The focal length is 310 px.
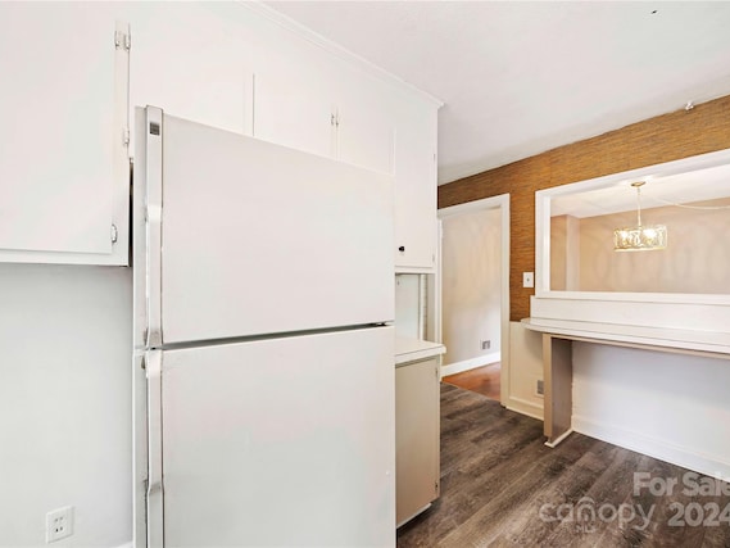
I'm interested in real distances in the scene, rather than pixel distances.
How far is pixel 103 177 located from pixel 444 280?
373 centimetres

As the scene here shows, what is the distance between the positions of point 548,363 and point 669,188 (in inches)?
94.4

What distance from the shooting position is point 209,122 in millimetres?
1208

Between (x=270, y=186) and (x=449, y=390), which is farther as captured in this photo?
(x=449, y=390)

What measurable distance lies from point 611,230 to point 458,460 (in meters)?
4.15

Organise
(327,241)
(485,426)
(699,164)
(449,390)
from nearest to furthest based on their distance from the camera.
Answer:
(327,241) → (699,164) → (485,426) → (449,390)

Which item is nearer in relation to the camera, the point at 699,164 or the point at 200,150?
the point at 200,150

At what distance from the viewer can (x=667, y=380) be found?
2.19 meters

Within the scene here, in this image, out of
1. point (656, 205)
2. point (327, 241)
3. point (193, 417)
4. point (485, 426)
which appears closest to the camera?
point (193, 417)

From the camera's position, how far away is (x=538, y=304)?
257 centimetres

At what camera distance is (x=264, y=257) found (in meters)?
0.80

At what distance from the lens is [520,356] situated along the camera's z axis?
9.38ft

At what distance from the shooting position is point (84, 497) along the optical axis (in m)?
1.15

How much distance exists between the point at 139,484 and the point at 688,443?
302 centimetres

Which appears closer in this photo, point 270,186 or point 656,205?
point 270,186

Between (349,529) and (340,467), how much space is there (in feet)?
0.70

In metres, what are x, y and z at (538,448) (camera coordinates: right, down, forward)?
(1.22, 1.24, 2.24)

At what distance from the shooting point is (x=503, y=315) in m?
2.95

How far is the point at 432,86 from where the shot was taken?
1845mm

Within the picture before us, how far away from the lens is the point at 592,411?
2.48 metres

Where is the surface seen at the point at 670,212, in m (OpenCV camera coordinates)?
(3.80, -0.77, 4.00)

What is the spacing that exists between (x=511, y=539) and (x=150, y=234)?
192 centimetres

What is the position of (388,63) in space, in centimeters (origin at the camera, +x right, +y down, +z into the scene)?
(12, -112, 165)
